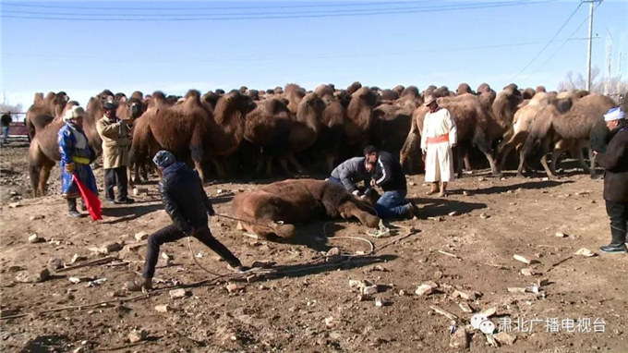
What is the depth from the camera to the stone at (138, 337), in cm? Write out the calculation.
Opposite edges: (127, 336), (147, 335)
Actual span parallel to the image plane ~ 16.2 cm
Span in pixels = sqrt((147 - 127)**2 + (336 - 335)**2) = 20 px
Focal length ~ 550 px
Distance = focal length * actual span / span in pixels = 550 * 16.2 / 20 = 445.5 cm
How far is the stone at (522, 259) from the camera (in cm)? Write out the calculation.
Opposite edges: (512, 255), (531, 263)
Actual span parallel to the image plane ~ 22.3 cm
Span in pixels = sqrt((531 - 512)**2 + (263 - 255)**2) = 21 px
Distance = focal length * actual span / span in pixels = 550 * 22.3 / 21 = 584.0 cm
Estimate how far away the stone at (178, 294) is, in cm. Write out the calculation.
Opposite edges: (168, 294), (190, 292)
Actual span parallel to the image plane ~ 21.4 cm
Span in pixels = sqrt((190 - 168)**2 + (294 - 292)**2) = 22 px
Distance = focal length * actual span / span in pixels = 550 * 21.4 / 22 = 535.0 cm
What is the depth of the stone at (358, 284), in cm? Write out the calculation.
Opposite edges: (348, 283), (368, 284)
Actual span parallel to the image plane ~ 20.0 cm
Span in pixels = sqrt((368 - 348)**2 + (284 - 283)**2) = 20 px
Distance = focal length * actual span / span in pixels = 550 * 20.0 / 20 = 550.0 cm
